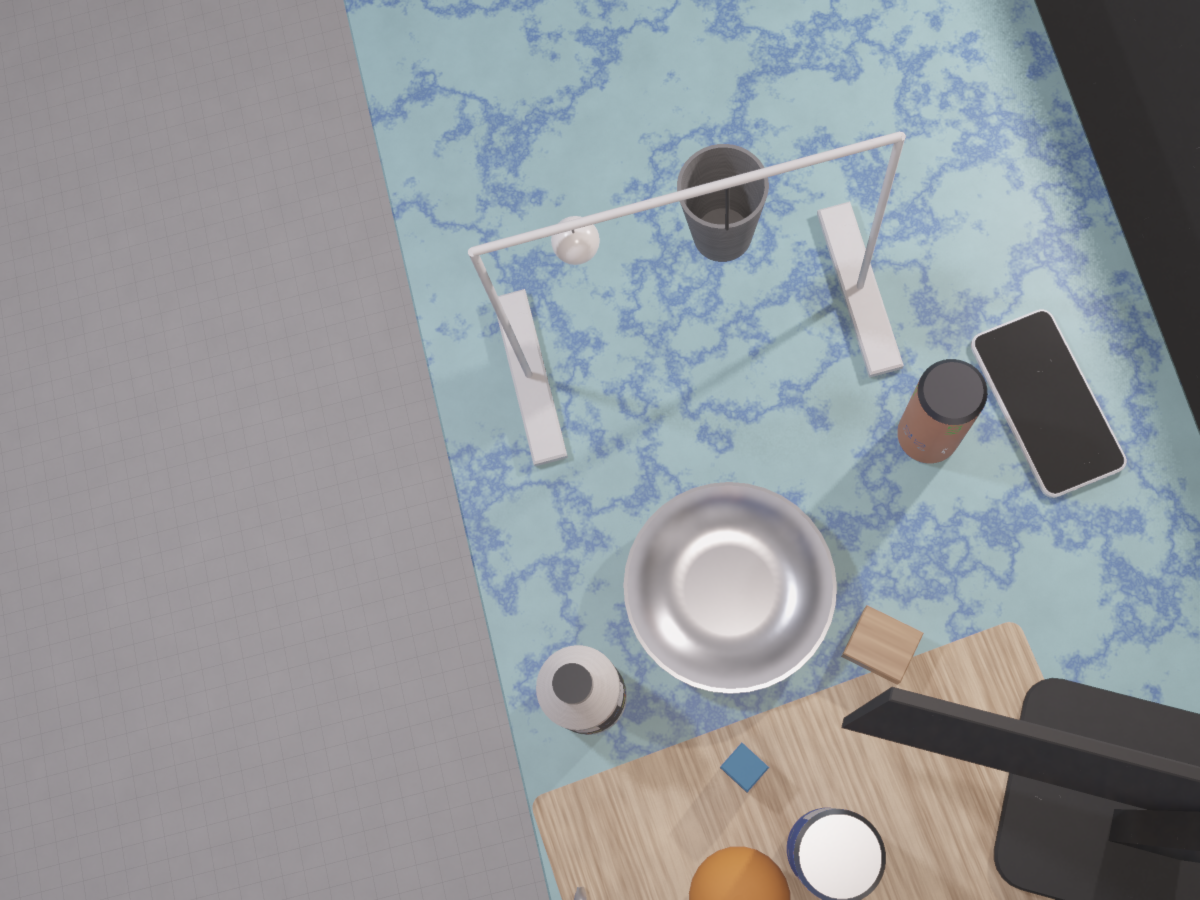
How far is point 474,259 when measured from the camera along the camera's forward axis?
3.094 ft

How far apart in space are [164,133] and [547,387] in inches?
51.25

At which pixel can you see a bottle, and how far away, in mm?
(581, 690), 1021 mm

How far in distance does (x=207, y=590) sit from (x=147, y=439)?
259 millimetres

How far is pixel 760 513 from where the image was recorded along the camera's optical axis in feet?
3.81

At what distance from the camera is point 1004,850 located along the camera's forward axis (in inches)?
42.64

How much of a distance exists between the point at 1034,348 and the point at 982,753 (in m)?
0.41

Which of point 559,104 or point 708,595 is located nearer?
point 708,595

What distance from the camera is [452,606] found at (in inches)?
78.71

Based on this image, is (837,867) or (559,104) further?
(559,104)

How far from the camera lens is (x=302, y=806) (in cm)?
194.7

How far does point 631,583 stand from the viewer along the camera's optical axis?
3.749 feet

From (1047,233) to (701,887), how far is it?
0.64 metres

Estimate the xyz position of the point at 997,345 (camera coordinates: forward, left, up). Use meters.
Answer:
(1.186, -0.343, 0.090)

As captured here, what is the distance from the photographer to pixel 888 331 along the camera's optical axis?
119.3 cm

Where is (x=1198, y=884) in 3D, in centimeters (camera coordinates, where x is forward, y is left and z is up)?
(106.5, -46.4, -33.7)

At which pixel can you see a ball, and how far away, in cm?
(576,244), 94.9 cm

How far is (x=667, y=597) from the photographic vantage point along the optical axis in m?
1.16

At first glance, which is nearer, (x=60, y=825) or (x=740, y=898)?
(x=740, y=898)
